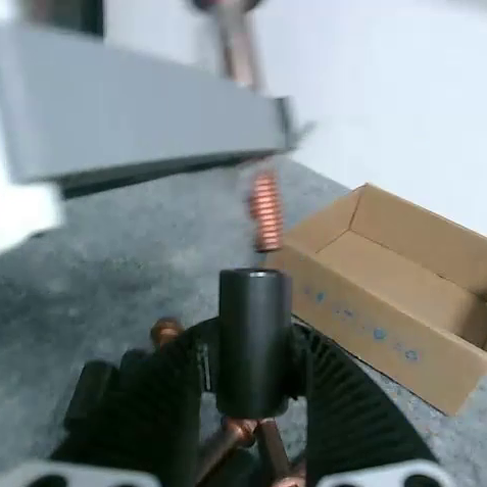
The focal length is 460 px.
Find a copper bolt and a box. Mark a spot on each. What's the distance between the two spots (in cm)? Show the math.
Copper bolt: pixel (167, 327), depth ≈ 27.1 cm
Box: pixel (410, 290), depth ≈ 38.4 cm
Offset in the image plane ≈ 17.6 cm
Depth offset = 38.4 - 27.1 = 11.3 cm
Total distance = √(offset in the image plane² + depth offset²) = √(17.6² + 11.3²) = 20.9 cm
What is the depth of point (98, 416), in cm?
8.6
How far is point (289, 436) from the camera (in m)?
0.243
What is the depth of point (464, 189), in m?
0.461
